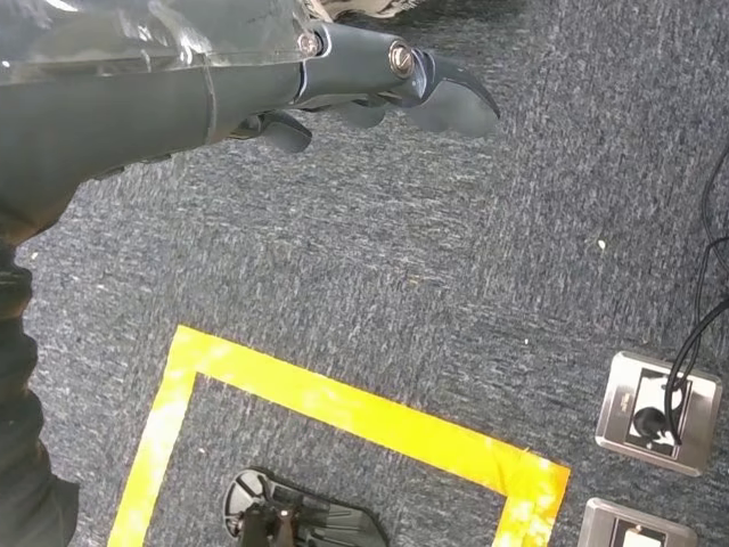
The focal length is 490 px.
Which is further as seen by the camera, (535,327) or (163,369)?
(163,369)

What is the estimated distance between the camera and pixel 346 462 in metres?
0.67

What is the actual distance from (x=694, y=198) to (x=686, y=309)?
0.14 m

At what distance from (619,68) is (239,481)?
0.77 meters

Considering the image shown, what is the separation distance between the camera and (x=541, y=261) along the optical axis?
24.69 inches

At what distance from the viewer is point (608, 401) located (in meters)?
0.58

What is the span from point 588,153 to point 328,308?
407 mm

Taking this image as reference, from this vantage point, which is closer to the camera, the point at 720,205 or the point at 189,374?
the point at 720,205

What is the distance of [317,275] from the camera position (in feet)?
2.35

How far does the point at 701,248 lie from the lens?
0.58m

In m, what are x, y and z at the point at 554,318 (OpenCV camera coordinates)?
(0.239, 0.057, 0.613)

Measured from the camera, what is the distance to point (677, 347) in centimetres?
57.1

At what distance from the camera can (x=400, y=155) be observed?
0.70 meters

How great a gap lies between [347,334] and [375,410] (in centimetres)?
11.0

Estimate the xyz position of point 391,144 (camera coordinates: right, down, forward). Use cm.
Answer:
(3.9, -18.8, 71.2)

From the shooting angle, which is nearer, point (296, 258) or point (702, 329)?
point (702, 329)

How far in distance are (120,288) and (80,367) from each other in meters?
0.15

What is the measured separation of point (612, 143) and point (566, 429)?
0.37 metres

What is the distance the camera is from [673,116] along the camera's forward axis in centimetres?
60.7

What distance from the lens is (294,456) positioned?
690 millimetres

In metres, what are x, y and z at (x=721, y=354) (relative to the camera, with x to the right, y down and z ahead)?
(0.413, 0.094, 0.555)
